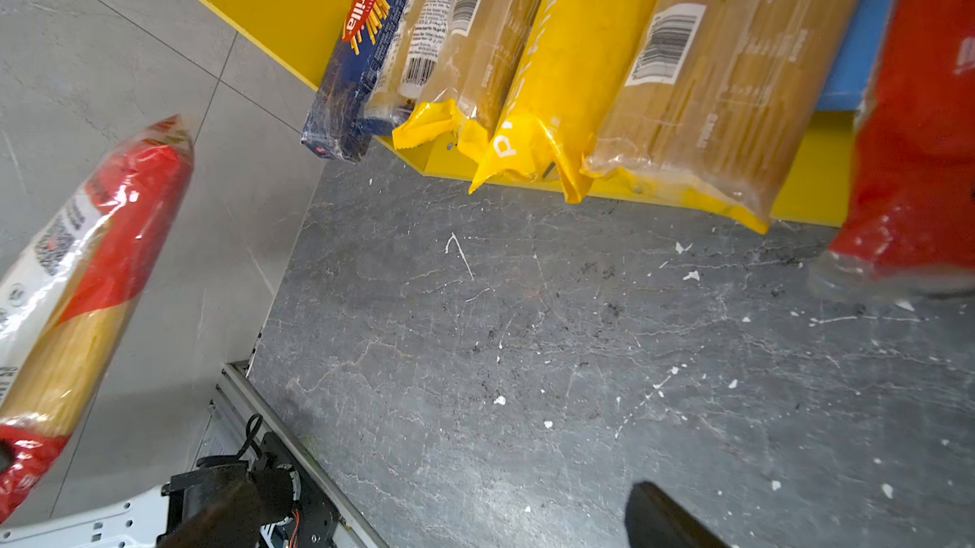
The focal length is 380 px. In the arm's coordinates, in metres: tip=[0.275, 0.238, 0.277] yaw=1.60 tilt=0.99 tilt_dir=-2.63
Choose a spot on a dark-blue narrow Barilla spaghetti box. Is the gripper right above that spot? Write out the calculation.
Dark-blue narrow Barilla spaghetti box: at (335, 135)
Spot straight below the gripper: (635, 454)
Gap right in the image ≈ -0.170 m
Gap up in the image ≈ 0.249 m
Image right, in the arm's axes = (cos(yaw), sin(yaw)) = (cos(1.60), sin(1.60)) = (-0.029, 1.000)
Image up, in the arm's axes = (-sin(yaw), cos(yaw)) = (-1.000, -0.029)
Move = gap right × image right + gap up × image up = -0.170 × (-0.029, 1.000) + 0.249 × (-1.000, -0.029) = (-0.244, -0.177) m
Target = tip + move = (0.275, 0.238) + (-0.244, -0.177) = (0.031, 0.061) m
Distance to move = √((-0.244)² + (-0.177)²) = 0.301 m
Lined up (within 0.02 m)? 0.301 ≥ 0.02, so no
